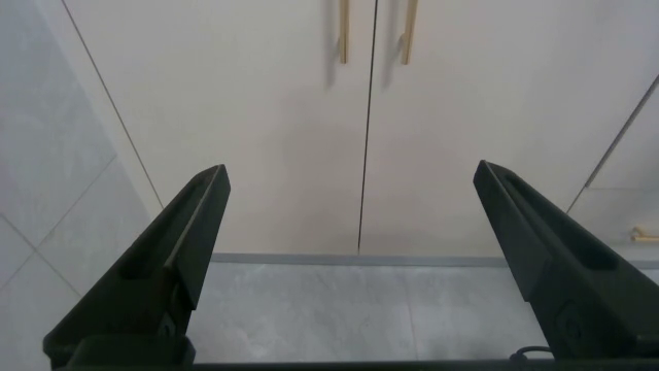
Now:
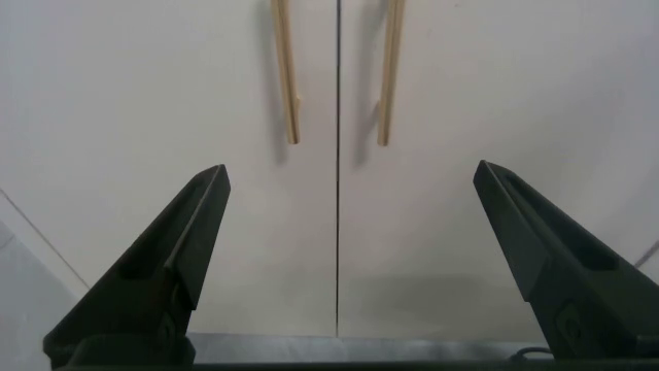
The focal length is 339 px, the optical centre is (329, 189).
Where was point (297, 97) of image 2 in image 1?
[350, 32]
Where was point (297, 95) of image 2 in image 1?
[350, 30]
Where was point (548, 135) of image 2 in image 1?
[510, 62]
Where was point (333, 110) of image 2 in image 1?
[372, 42]
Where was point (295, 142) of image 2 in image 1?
[344, 62]
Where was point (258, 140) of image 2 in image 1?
[322, 64]
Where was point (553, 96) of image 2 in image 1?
[511, 33]
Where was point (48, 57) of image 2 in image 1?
[203, 3]
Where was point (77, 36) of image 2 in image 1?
out of view
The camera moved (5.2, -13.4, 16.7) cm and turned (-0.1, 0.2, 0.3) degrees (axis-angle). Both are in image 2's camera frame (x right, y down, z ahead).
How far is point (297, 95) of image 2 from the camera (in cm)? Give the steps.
Same point in image 1: (350, 30)
Lens distortion: small
With the camera's turn undone = (350, 30) rotated by (0.1, -0.2, -0.3) degrees = (348, 29)
Shift in y = 29 - 95 = -66 px
Pixels from centre = 29 - 189 = -160 px
Depth = (focal length · move down - pixels from centre · move ahead) / shift = (339 · (-13.4) - (-160) · 16.7) / (-66) = (-4542.6 - (-2672)) / (-66) = -1870.6 / (-66) = 28.3 cm
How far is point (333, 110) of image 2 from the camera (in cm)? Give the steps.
Same point in image 1: (372, 42)
Lens distortion: small
With the camera's turn undone = (372, 42) rotated by (0.1, -0.2, -0.3) degrees = (370, 41)
Shift in y = 41 - 110 = -69 px
Pixels from centre = 41 - 189 = -148 px
Depth = (focal length · move down - pixels from centre · move ahead) / shift = (339 · (-13.4) - (-148) · 16.7) / (-69) = (-4542.6 - (-2471.6)) / (-69) = -2071 / (-69) = 30.0 cm
